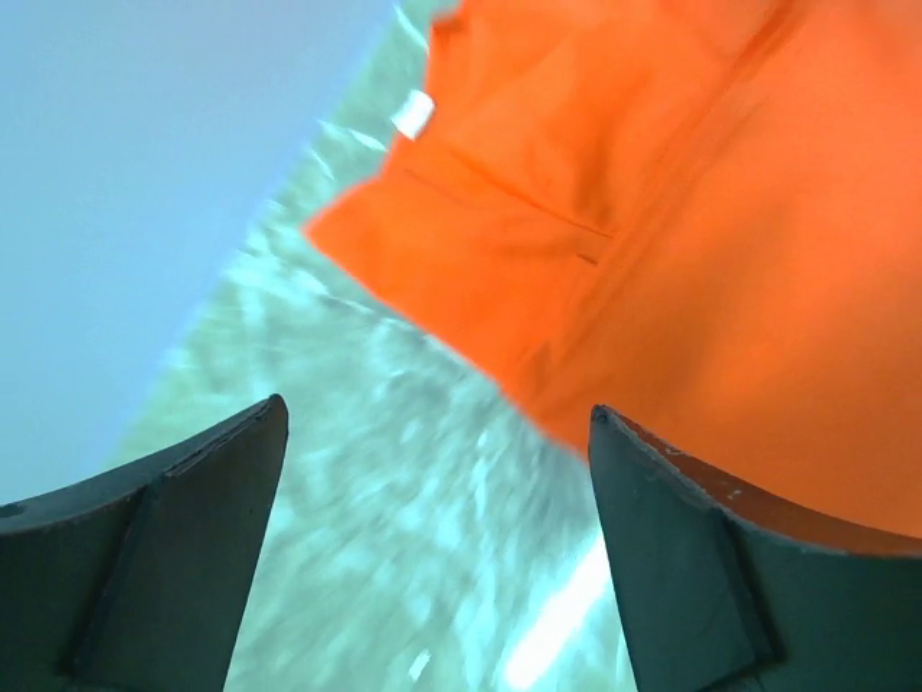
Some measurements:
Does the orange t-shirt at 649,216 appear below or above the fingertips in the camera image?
above
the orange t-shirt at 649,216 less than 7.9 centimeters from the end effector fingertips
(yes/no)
no
